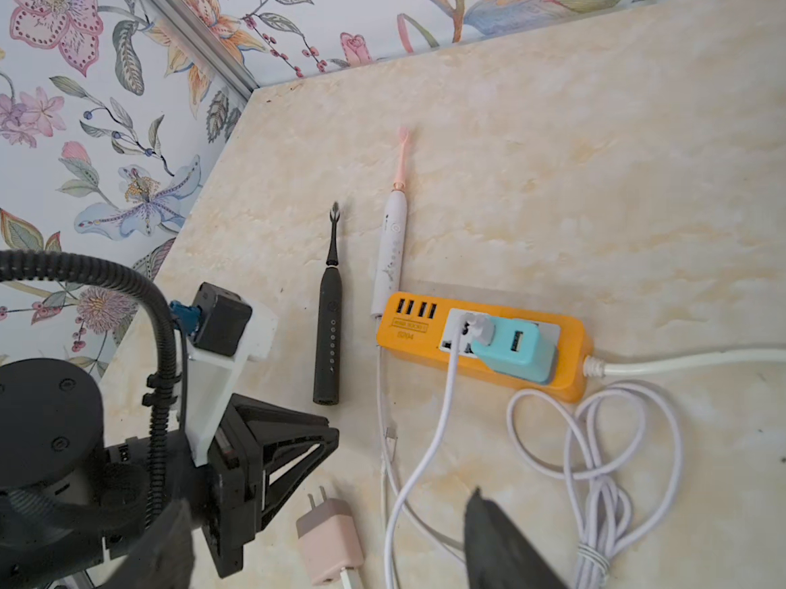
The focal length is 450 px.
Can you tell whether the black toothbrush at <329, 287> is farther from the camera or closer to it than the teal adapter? farther
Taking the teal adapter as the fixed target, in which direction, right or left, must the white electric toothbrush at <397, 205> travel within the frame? right
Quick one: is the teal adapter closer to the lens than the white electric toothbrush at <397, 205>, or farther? closer
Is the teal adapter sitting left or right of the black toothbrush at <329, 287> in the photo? right
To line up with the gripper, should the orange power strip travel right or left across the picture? left
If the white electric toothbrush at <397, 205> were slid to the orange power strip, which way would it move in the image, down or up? down
